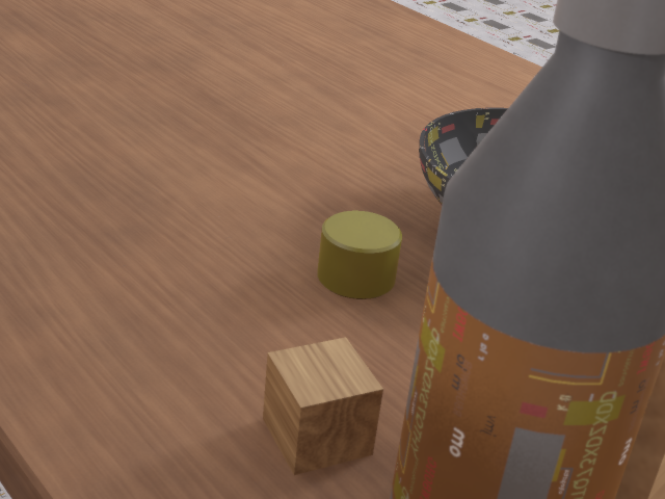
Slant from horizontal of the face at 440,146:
64°
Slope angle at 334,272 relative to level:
90°
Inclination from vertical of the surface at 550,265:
26°
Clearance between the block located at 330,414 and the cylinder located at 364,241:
2.9 in
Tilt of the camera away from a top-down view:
59°
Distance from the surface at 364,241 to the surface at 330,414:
4.7 in
